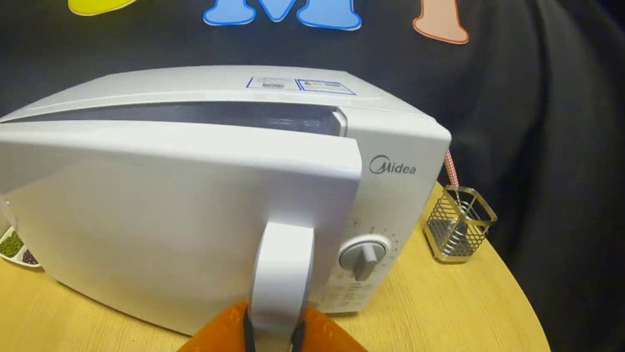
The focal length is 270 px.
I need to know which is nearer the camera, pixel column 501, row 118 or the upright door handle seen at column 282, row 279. the upright door handle seen at column 282, row 279
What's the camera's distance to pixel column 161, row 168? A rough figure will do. 4 inches
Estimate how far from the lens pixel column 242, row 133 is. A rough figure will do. 4 inches
